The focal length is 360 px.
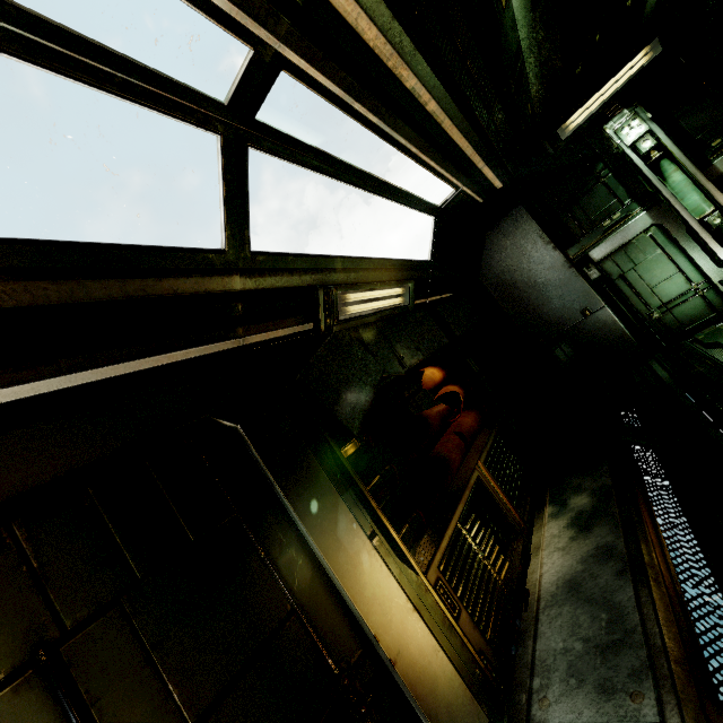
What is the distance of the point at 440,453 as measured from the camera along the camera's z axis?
3.42 m

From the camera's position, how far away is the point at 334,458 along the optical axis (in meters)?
2.35

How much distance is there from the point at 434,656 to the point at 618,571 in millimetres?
1575

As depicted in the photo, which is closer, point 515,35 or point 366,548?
point 366,548

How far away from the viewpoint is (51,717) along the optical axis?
1.06 metres

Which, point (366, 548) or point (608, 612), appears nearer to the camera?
point (366, 548)

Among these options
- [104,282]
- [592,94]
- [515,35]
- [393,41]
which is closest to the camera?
[104,282]

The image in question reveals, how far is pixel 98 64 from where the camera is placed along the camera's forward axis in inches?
54.7

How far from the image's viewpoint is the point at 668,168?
6.00 meters

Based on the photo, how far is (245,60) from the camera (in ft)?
5.66

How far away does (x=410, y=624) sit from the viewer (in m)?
1.92

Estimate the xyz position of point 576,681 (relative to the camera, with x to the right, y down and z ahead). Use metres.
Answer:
(1.23, 1.83, 2.06)

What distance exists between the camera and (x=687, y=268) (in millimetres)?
6523

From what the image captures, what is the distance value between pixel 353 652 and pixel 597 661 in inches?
59.3

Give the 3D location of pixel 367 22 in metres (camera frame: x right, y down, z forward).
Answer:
(0.03, -1.81, 1.92)

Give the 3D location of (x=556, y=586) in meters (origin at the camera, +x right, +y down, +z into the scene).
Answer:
(1.50, 1.74, 2.79)

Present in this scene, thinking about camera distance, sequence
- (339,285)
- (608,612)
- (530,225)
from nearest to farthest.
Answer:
1. (608,612)
2. (339,285)
3. (530,225)

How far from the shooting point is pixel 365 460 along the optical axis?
9.40 ft

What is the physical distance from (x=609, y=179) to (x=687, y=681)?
7.70 metres

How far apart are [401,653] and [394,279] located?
11.1 feet

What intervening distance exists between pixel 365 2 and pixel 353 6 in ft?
0.26

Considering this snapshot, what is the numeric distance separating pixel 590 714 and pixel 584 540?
1.40m

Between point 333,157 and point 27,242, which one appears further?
point 333,157
